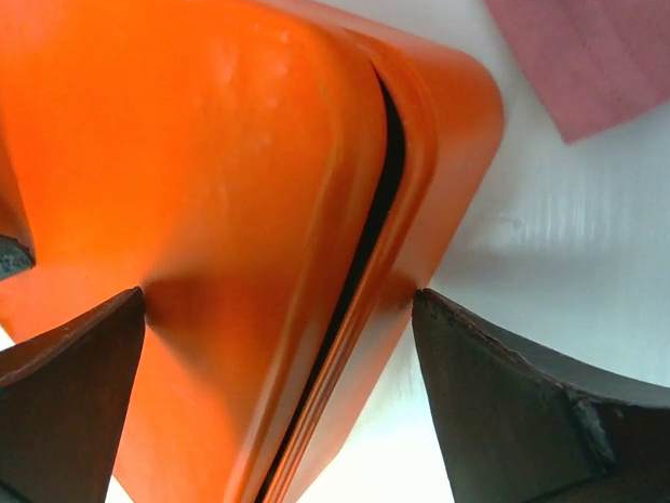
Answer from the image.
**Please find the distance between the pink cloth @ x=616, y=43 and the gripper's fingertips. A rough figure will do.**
110 mm

